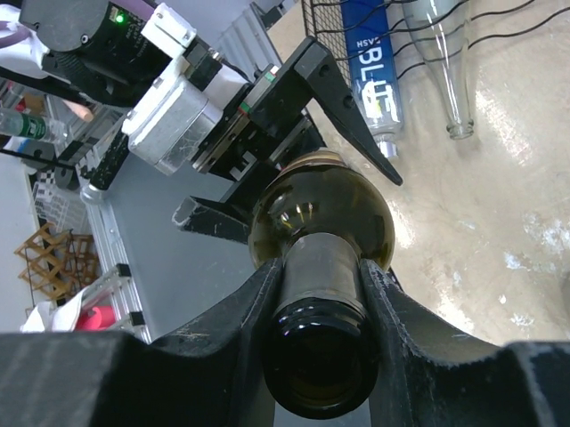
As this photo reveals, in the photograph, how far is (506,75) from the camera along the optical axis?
18.49 inches

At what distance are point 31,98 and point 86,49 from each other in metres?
1.197

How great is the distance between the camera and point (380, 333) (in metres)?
0.101

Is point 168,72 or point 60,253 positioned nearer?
point 168,72

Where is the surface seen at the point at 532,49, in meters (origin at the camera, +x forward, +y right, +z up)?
(0.455, 0.310, 0.207)

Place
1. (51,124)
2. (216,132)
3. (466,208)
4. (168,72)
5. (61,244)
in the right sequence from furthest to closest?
(61,244), (51,124), (466,208), (216,132), (168,72)

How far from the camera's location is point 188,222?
24.1cm

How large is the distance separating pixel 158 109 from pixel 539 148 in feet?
1.473

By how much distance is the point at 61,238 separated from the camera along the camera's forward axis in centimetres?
249.1

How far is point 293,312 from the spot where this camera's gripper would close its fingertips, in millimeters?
49

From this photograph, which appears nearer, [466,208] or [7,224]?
[466,208]

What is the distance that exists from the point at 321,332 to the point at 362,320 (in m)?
0.012

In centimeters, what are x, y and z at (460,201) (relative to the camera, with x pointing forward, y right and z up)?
(48.8, 23.2, 1.6)

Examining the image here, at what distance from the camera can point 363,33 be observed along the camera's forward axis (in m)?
0.509

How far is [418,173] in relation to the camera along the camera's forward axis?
52.5 cm

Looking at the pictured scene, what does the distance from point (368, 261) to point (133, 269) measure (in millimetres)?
790

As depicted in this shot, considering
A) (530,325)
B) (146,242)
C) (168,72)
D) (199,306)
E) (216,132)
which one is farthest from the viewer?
(146,242)

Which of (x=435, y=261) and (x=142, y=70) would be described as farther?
(x=435, y=261)

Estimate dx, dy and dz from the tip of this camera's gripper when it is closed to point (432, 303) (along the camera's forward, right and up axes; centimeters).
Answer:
(34.8, 18.3, -9.2)

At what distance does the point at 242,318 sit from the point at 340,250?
53 millimetres

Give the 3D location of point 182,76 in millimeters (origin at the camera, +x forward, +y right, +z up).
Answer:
(179, -46, 62)

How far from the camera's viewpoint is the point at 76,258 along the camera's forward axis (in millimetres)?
2400

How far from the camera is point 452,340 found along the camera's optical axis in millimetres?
81

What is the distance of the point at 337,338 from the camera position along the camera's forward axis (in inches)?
3.73

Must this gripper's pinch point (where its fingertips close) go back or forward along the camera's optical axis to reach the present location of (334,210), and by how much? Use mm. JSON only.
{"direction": "forward", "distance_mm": 20}

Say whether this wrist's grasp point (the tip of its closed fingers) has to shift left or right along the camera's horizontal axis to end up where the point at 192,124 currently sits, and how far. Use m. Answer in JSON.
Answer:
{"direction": "left", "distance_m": 0.056}

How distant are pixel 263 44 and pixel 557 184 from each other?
0.534 m
